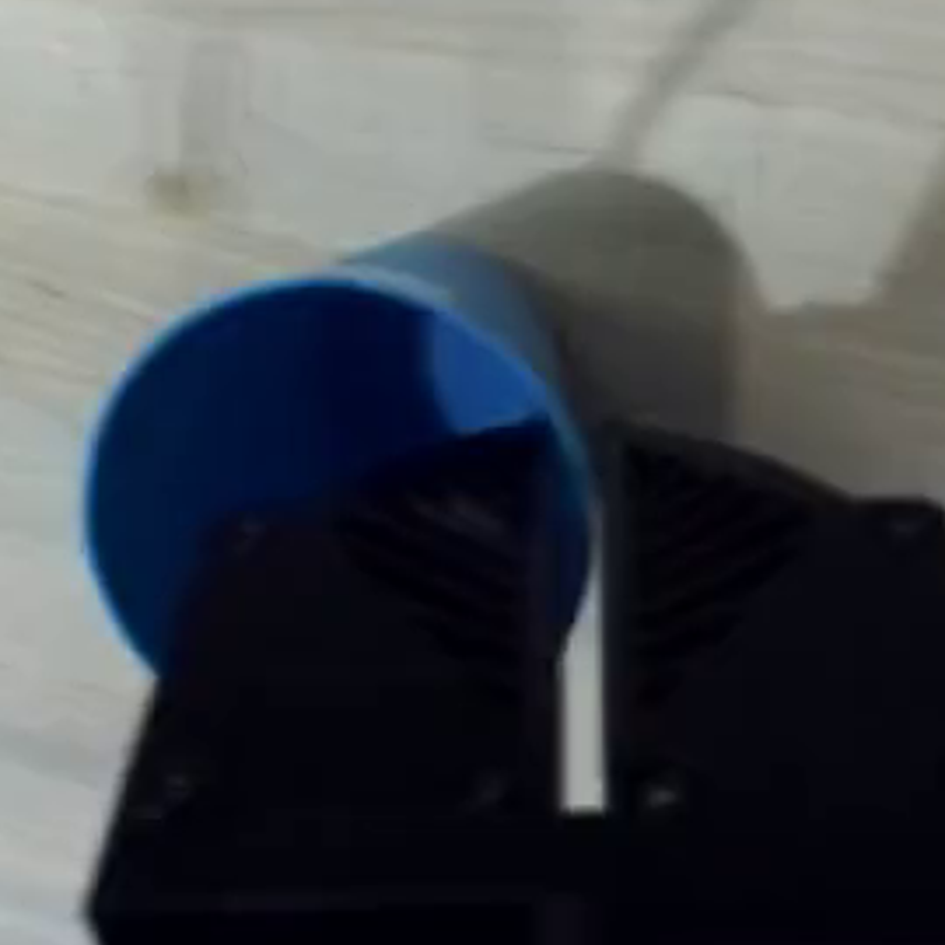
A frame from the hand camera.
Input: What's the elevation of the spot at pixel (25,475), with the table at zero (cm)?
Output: 0.0
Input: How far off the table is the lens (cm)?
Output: 27.0
